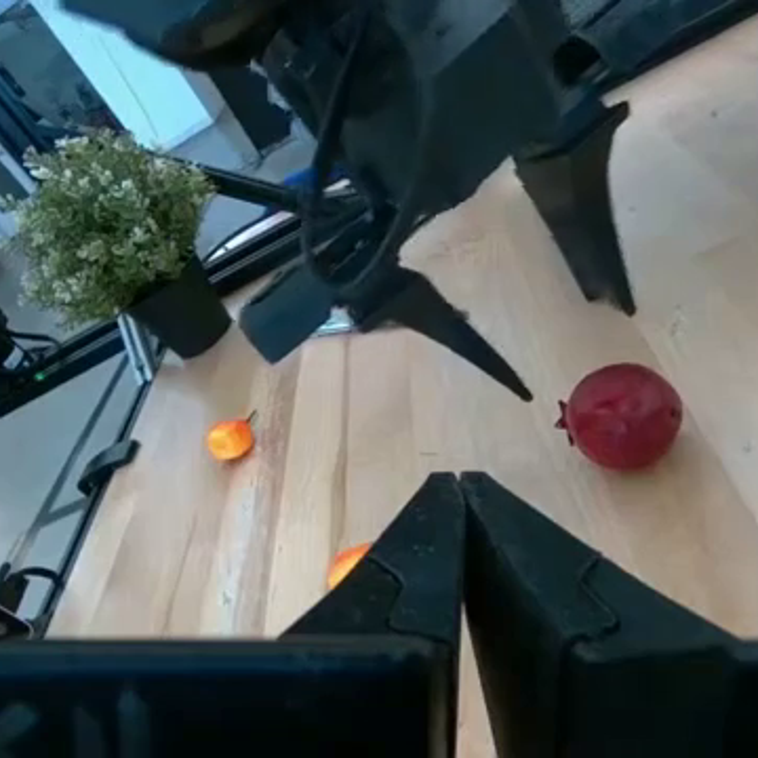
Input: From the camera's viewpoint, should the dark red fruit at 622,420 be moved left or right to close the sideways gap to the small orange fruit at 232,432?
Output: left
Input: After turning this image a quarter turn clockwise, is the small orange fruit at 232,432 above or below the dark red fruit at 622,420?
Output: above
